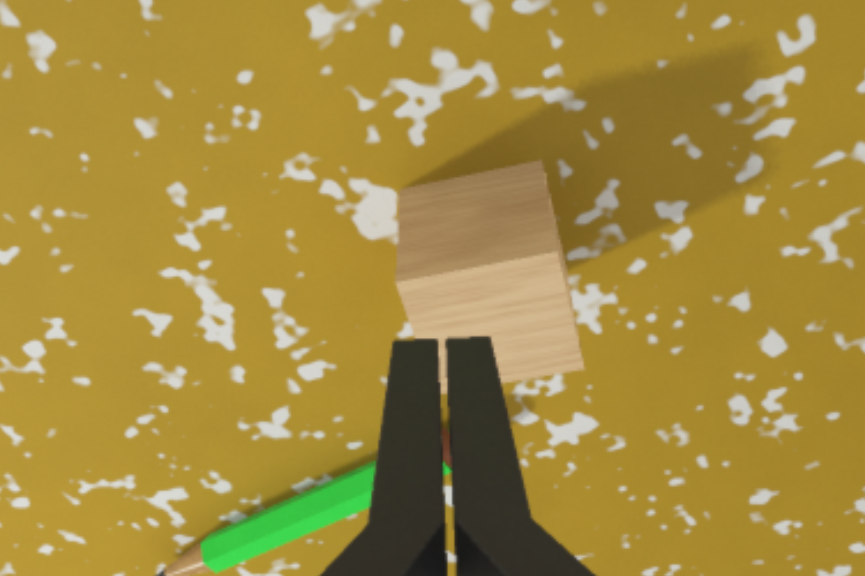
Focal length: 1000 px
Question: The pencil at (284, 521): still ahead of the fingertips after they advance 5.9 cm in the direction they face? (Y/N)
Answer: Y

Question: How far do I need to slide sideways to line up with the cube at (490, 270)? Round it.
Answer: 1 cm to the right

Question: Which one is the hand closer to, the spot at (10, 305) or the spot at (305, 289)?
Answer: the spot at (305, 289)

